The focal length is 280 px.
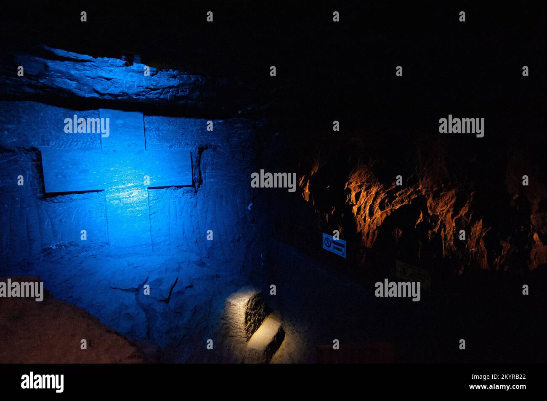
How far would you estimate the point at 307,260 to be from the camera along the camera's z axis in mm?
4387

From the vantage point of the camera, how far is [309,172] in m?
4.07

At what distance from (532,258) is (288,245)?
3.42m

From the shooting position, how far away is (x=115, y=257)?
458 centimetres

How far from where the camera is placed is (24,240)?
4078 mm

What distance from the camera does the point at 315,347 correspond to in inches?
156

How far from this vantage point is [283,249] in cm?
503

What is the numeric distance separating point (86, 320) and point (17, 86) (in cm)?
343

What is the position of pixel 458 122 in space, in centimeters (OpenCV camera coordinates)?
(188, -79, 285)

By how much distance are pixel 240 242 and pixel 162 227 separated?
145cm

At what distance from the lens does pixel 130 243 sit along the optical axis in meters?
4.70

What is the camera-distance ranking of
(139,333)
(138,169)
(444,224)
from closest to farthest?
1. (444,224)
2. (139,333)
3. (138,169)

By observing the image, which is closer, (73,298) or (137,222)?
(73,298)

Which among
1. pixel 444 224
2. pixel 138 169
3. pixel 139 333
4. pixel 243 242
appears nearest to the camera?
pixel 444 224

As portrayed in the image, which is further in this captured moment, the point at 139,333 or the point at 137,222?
the point at 137,222

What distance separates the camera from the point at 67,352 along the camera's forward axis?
217 centimetres

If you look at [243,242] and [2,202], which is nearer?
[2,202]

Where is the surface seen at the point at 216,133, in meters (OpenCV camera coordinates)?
(-1.06, -1.24, 5.22)

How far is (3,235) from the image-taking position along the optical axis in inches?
157

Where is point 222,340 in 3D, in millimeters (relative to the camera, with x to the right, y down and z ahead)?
(-749, 2073, 4145)

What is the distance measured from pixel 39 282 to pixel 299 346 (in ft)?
11.3

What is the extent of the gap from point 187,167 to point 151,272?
1.85 metres
